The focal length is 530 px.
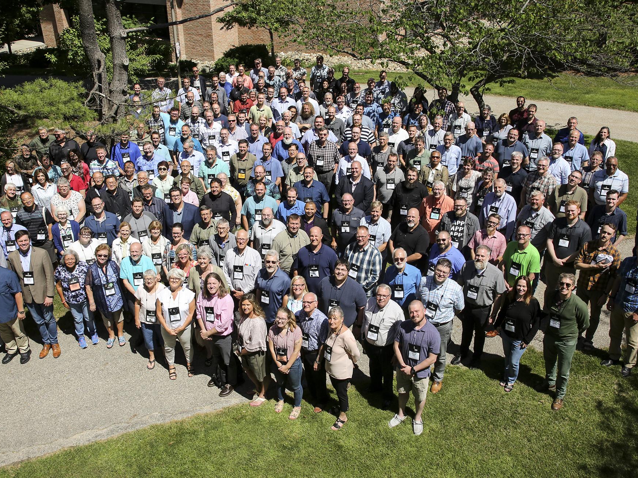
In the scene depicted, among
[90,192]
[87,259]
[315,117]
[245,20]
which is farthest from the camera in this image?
[245,20]

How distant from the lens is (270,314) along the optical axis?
7.13m

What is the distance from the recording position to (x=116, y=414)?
22.3 feet

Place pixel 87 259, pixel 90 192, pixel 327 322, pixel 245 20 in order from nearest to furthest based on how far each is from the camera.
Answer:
pixel 327 322 < pixel 87 259 < pixel 90 192 < pixel 245 20

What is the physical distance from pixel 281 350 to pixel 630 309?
4.48 meters

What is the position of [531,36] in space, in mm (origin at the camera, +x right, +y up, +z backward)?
(4728, 4517, -12029)

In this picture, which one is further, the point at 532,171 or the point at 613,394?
the point at 532,171

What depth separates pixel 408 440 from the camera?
247 inches

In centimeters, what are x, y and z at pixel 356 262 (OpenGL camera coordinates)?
(52, -32, -731)

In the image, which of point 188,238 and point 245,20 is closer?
point 188,238

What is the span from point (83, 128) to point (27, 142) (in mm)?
4528

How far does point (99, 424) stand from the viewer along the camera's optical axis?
6.63 m

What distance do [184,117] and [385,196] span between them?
6.19m

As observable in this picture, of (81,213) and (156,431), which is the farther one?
(81,213)

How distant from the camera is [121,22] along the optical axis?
13249 millimetres

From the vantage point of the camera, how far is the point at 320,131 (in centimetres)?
1024

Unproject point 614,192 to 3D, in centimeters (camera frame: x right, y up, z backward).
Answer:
(426, 68, -784)

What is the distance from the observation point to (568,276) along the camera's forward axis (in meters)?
6.19

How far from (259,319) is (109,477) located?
242 centimetres

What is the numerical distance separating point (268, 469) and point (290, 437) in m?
0.51

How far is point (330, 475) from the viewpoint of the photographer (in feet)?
19.3

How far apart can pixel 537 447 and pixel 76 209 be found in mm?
7804

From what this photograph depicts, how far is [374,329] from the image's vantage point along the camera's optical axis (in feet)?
20.5
